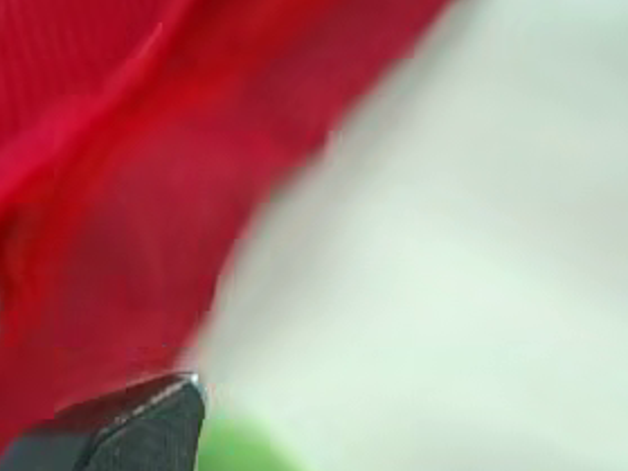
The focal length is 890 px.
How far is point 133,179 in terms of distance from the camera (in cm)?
18.3

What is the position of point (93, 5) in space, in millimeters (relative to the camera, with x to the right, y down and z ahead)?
(-53, -55, 226)

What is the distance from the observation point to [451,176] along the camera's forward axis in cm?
19.6

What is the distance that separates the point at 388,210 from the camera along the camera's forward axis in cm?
19.1

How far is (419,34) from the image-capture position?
231mm

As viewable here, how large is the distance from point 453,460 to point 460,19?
133 mm

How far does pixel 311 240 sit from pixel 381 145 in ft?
0.108

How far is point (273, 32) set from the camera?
0.739ft

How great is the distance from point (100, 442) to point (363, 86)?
0.508 feet

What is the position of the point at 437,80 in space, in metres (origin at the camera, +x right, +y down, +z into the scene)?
(0.031, -0.038, 0.220)

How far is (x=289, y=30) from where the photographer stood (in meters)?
0.226

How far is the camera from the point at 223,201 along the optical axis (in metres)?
0.188

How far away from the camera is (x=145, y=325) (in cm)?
17.0

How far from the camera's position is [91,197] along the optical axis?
0.181 metres

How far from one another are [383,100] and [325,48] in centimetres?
2.1

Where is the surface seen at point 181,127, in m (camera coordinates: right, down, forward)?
(-0.028, -0.023, 0.198)
